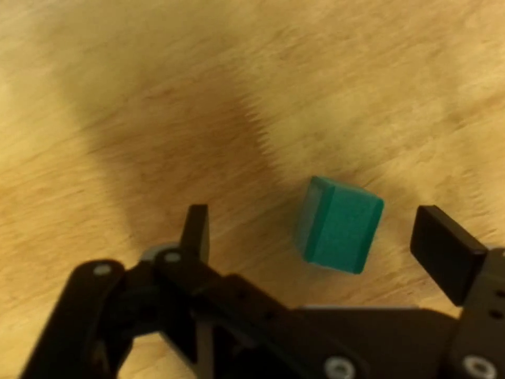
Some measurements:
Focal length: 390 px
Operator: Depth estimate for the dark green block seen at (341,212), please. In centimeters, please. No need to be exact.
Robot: 16 centimeters
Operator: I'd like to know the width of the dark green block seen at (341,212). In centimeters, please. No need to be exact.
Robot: 3 centimeters
